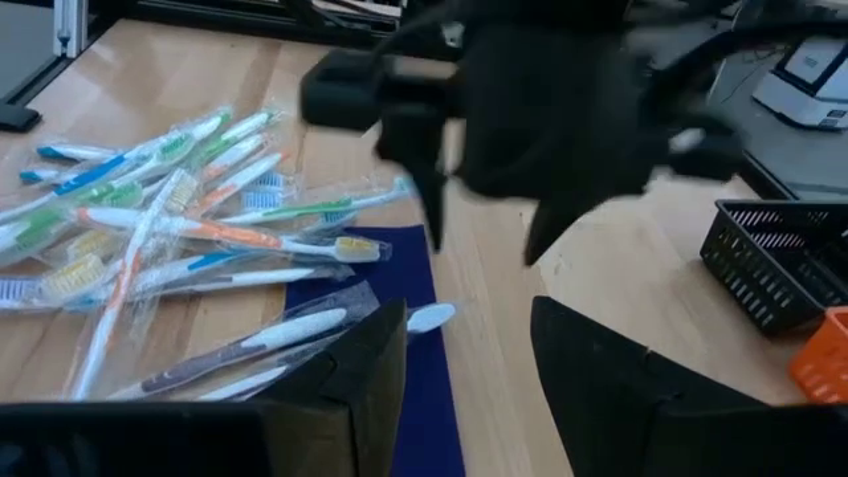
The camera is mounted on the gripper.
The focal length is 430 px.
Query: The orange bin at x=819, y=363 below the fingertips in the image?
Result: Yes.
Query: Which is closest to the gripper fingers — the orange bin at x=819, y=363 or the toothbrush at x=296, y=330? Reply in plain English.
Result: Looks like the toothbrush.
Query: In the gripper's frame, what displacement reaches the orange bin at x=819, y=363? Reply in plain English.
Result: You'd move 24.5 cm right, 11.6 cm down and 13.5 cm forward.
